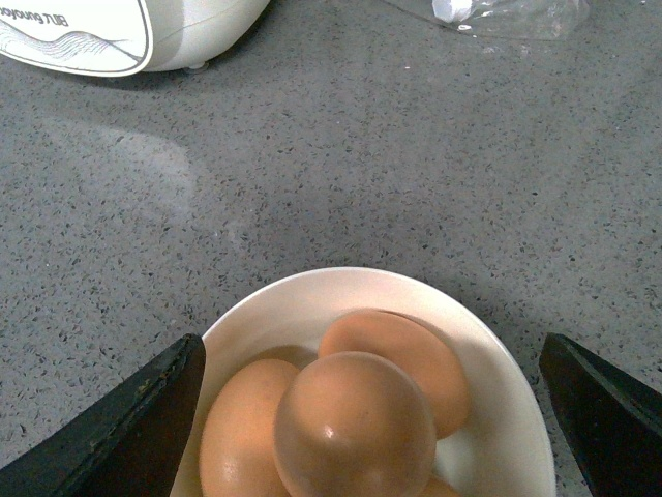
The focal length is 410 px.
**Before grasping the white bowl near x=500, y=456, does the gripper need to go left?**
no

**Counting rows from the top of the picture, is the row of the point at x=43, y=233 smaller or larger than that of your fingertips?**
smaller

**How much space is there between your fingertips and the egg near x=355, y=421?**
0.019m

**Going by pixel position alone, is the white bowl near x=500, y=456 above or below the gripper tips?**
below

